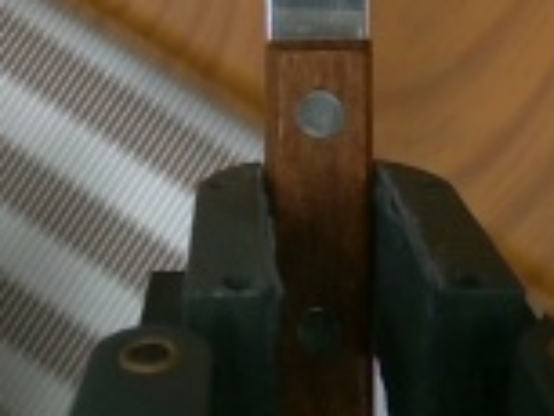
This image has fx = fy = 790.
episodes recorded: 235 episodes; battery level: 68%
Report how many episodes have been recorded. 235 episodes
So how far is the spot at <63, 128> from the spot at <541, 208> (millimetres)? 98 millimetres
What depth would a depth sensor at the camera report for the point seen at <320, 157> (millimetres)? 93 millimetres
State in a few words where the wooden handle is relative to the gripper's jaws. Between the two jaws
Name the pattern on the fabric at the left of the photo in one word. Striped
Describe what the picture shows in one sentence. A dark gripper holds a brown wooden handle with metal rivets above a wooden surface and a striped grey, white and brown cloth.
